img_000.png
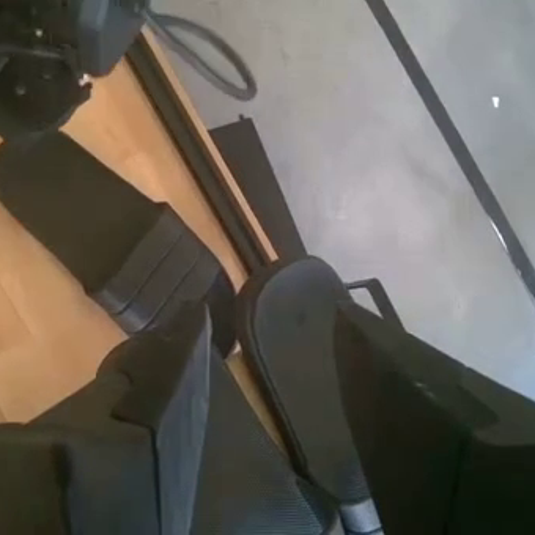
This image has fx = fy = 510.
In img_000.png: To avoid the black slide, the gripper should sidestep right.
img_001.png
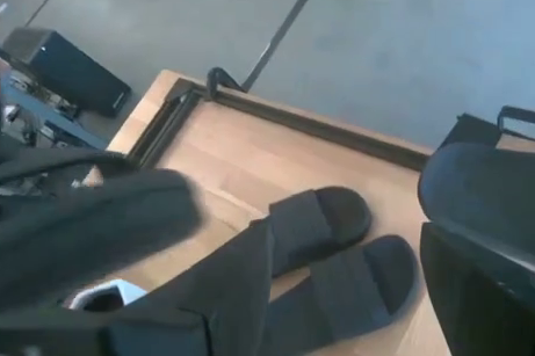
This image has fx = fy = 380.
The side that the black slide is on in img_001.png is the right.
